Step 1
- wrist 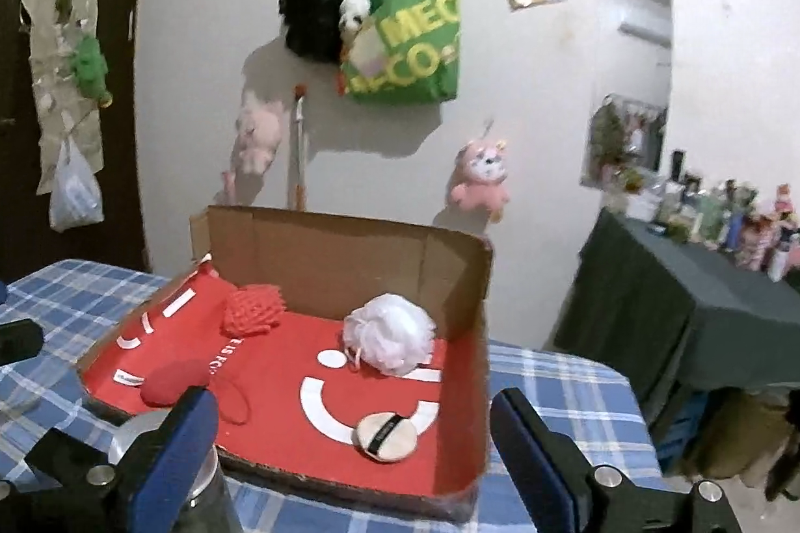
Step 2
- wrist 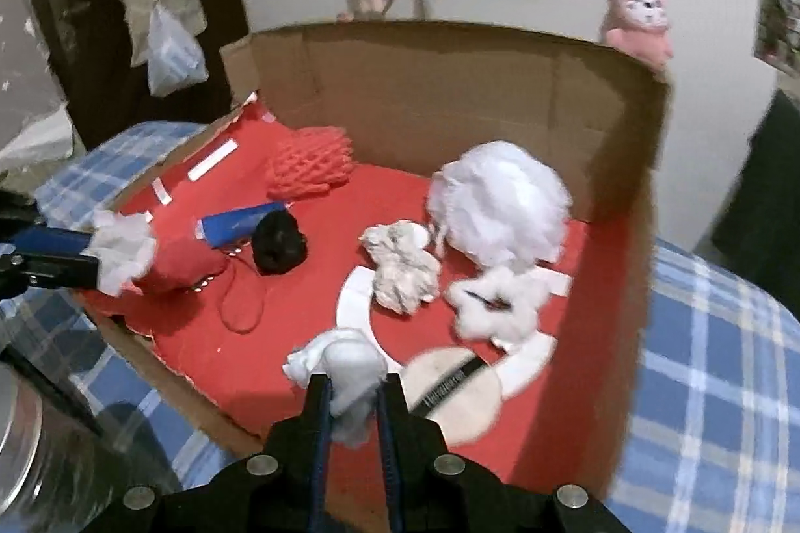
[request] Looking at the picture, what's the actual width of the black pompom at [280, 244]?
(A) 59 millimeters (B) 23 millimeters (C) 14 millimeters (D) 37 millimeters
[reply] (D)
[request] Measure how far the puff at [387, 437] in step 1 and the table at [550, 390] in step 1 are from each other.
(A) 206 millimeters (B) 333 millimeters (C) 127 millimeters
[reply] (A)
